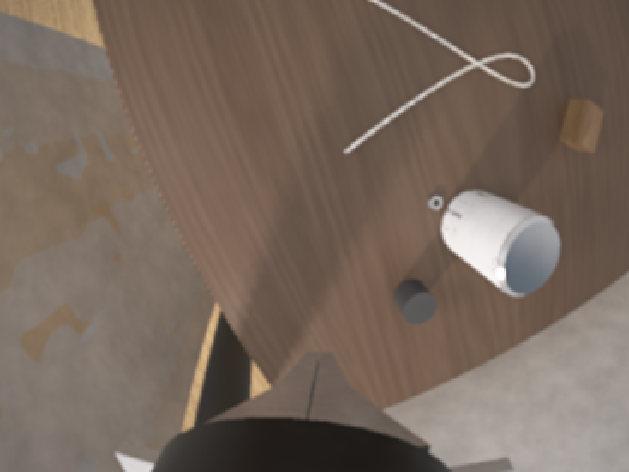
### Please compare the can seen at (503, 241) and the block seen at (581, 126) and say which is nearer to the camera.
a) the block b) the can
b

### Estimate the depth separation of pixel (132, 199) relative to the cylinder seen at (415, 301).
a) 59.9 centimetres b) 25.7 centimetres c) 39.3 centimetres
c

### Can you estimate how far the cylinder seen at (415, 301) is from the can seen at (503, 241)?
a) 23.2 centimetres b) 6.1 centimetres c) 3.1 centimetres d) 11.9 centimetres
d

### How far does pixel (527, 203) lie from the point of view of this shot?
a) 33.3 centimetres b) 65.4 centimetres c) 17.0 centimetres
a

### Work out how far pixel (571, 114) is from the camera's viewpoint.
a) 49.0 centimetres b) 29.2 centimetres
b

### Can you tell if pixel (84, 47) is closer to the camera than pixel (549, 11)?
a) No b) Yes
a

